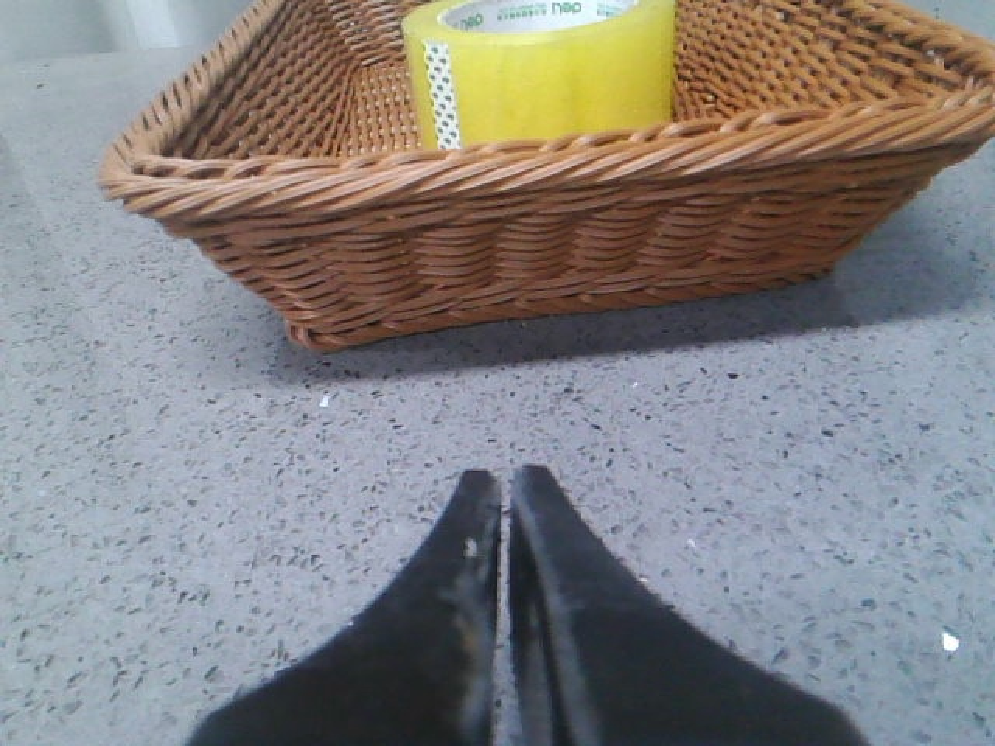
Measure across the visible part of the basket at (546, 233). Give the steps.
Physical span ≈ 20.5 cm
Edge pixels: (100, 174), (932, 174)
Apparent span = 932 - 100 = 832 px
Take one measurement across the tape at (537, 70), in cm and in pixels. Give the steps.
Physical span ≈ 10.7 cm
Edge pixels: (408, 74), (675, 74)
Apparent span = 675 - 408 = 267 px
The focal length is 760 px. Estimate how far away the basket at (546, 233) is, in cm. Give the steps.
Depth = focal length · physical span / apparent span = 760 · 20.5 / 832 = 18.7 cm
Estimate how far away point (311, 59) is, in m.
0.374
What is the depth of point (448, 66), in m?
0.282
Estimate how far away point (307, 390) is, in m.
0.223
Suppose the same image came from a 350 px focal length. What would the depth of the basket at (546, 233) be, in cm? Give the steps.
Depth = focal length · physical span / apparent span = 350 · 20.5 / 832 = 8.6 cm
